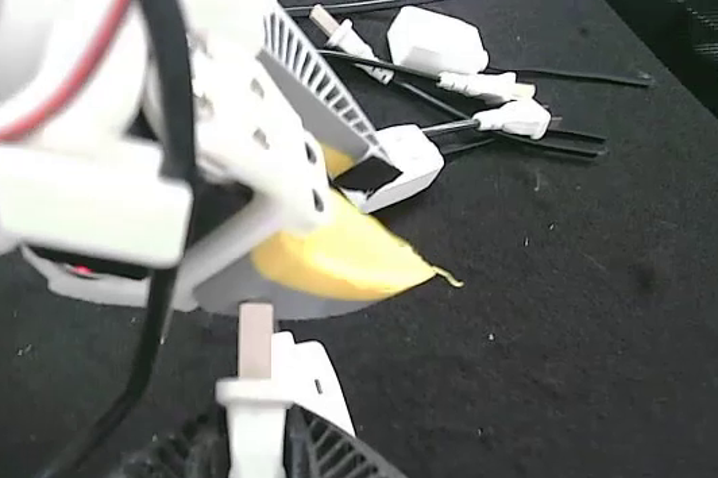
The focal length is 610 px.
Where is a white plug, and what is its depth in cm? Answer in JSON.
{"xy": [527, 119], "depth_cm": 31.4}
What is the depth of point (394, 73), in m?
0.32
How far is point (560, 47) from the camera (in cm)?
36.0
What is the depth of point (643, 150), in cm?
34.0
